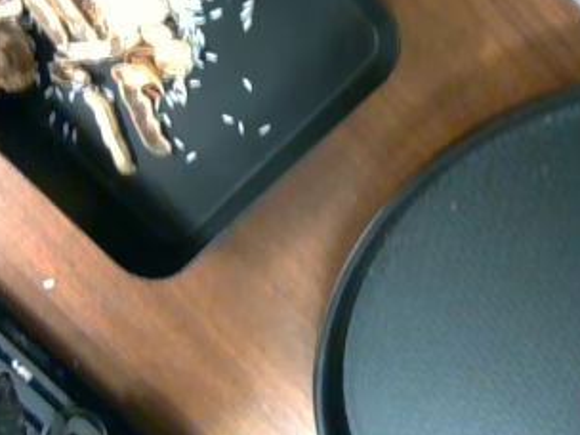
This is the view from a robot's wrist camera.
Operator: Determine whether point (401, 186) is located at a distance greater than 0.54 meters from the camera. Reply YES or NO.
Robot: NO
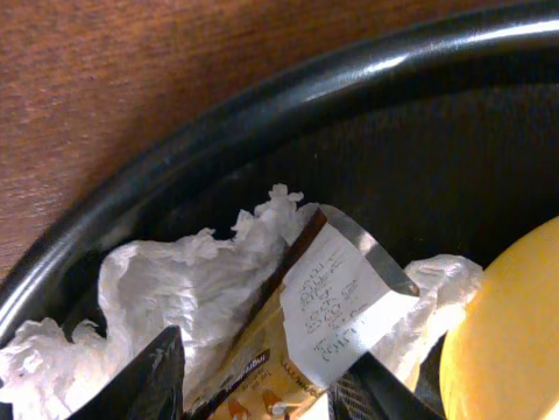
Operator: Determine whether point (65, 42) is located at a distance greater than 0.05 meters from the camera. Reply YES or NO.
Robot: YES
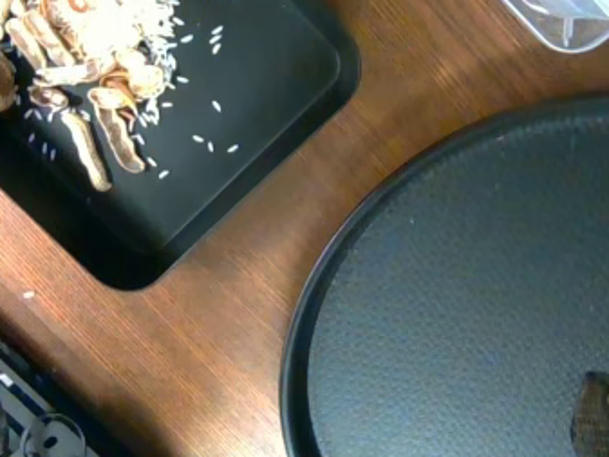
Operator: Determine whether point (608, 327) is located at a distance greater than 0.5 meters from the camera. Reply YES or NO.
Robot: NO
